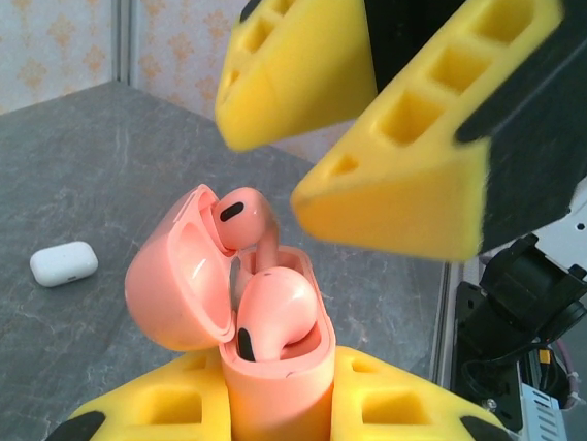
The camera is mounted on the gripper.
Prompt: Estimate how far the worktop @ <43, 177> lies from the raised lid @ <167, 280> in the physical scene.
a. 31.4 centimetres
b. 176.2 centimetres
c. 55.8 centimetres
d. 99.1 centimetres
Response: c.

Prompt: Please report the distance between the lens and the worktop @ <43, 177>.
a. 110.3 centimetres
b. 234.9 centimetres
c. 51.8 centimetres
d. 24.3 centimetres
Response: c.

Prompt: Please tell me the depth of the raised lid @ <167, 280> as seen from the camera.
a. 1.4 centimetres
b. 6.0 centimetres
c. 3.7 centimetres
d. 2.3 centimetres
Response: b.

Prompt: Please report the distance between the lens and the open salmon-pink charging case @ <276, 404>.
a. 9.9 centimetres
b. 6.6 centimetres
c. 14.8 centimetres
d. 4.4 centimetres
Response: b.

